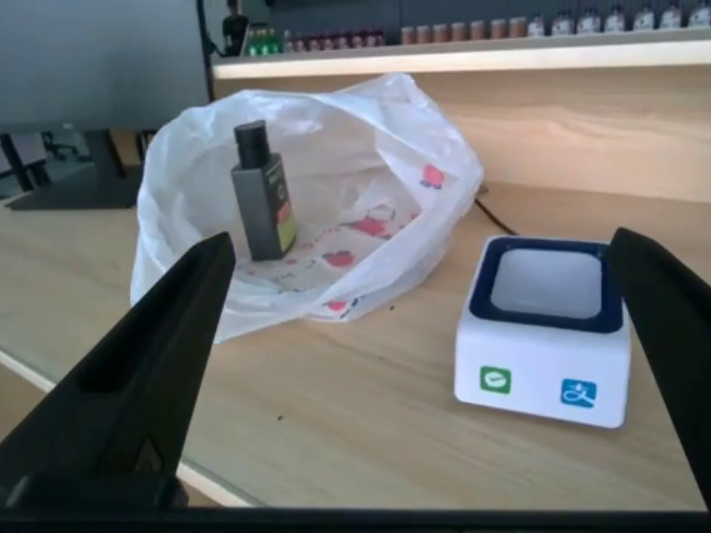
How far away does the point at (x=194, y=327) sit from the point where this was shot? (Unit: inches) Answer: 4.0 in.
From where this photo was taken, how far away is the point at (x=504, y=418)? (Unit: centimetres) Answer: 30.5 cm.
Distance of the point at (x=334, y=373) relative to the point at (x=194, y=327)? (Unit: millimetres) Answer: 275 mm.
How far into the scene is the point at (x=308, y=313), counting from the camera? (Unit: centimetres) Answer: 41.1 cm.
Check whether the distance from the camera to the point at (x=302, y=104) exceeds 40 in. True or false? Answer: False.
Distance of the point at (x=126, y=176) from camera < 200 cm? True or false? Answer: True.
